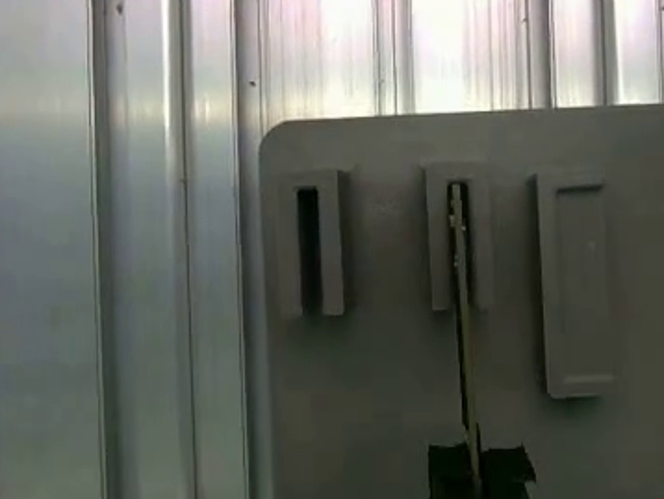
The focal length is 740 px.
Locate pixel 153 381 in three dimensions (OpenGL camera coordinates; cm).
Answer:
(-5.0, -3.7, -21.8)

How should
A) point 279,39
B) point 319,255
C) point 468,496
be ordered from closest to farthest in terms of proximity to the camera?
point 468,496, point 319,255, point 279,39

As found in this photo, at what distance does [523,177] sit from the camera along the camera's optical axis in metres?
0.191

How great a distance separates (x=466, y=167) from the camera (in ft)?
0.578

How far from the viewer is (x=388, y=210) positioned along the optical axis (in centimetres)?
19.7

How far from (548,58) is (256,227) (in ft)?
0.312

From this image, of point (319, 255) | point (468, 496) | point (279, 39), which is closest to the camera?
point (468, 496)

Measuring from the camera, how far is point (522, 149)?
0.191 meters

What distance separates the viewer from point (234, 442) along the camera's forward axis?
216mm

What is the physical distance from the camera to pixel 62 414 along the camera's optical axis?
0.222 metres

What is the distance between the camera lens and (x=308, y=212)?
185mm

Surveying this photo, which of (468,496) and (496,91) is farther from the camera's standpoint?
(496,91)

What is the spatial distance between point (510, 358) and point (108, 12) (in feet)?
0.491

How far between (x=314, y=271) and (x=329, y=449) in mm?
52

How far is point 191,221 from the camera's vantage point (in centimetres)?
21.4

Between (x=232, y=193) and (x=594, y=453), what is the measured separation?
123 mm

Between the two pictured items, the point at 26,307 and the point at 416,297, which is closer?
the point at 416,297

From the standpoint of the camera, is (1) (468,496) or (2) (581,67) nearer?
(1) (468,496)

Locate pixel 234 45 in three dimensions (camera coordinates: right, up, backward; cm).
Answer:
(-2.7, 5.8, -20.8)

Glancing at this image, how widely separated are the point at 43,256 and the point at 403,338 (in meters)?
0.104

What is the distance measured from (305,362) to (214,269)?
3.7 centimetres

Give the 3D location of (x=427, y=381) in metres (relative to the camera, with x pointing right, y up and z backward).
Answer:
(0.026, -0.035, -0.199)

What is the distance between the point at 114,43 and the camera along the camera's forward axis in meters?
0.215
